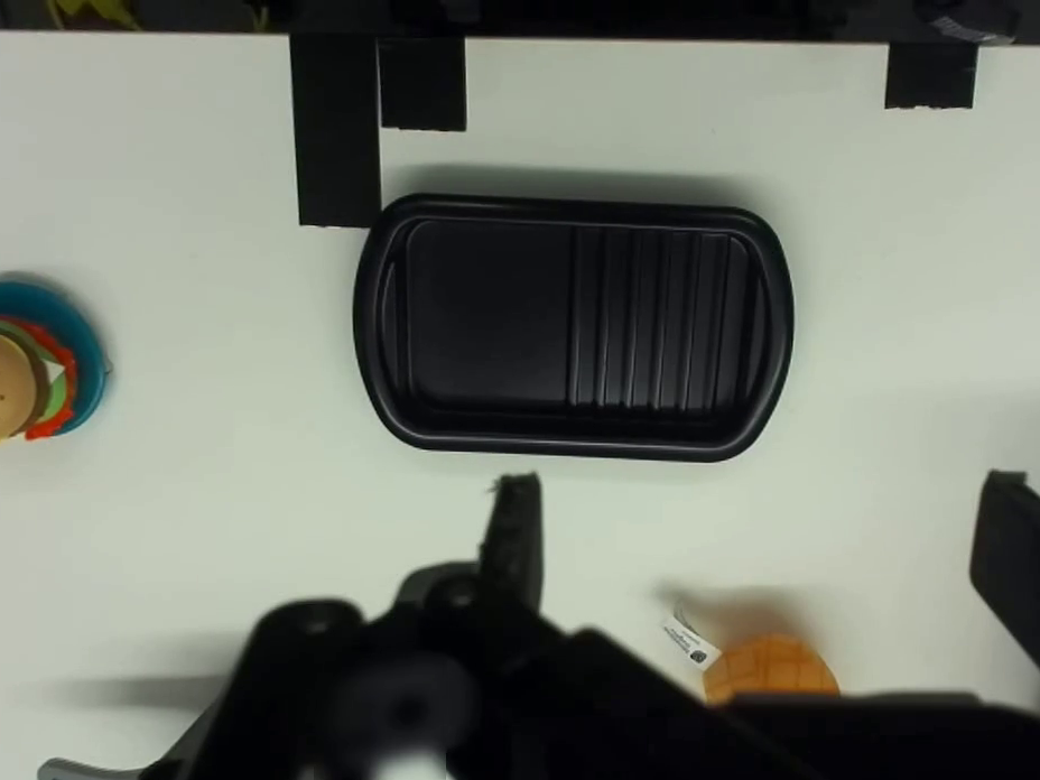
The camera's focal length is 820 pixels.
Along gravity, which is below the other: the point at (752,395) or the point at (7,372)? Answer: It's the point at (752,395).
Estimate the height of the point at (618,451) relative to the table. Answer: Its height is 26mm.
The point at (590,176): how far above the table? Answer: Its height is 0mm.
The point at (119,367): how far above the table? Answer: It's 0mm up.
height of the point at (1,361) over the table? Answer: It's 40mm up.
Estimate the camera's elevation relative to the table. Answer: It's 503mm up.
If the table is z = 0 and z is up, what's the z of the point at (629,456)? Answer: It's 25mm up.
